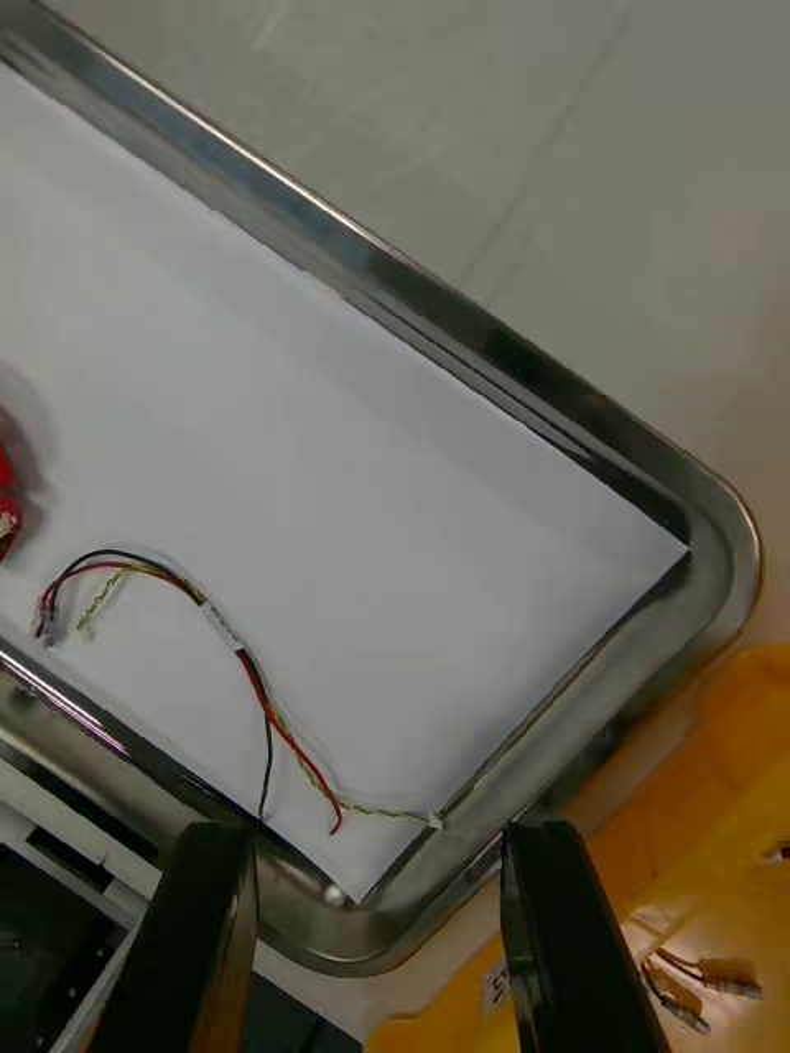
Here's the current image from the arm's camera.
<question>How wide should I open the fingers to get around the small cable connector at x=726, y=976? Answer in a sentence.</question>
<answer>I'd say 0.013 meters.</answer>
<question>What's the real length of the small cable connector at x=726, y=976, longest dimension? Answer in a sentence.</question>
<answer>It's about 0.024 meters long.</answer>
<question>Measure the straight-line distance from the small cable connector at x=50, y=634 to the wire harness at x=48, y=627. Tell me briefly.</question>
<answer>About 0.003 meters.</answer>
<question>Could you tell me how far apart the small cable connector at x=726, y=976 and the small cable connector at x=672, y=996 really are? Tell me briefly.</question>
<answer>roughly 0.025 meters</answer>
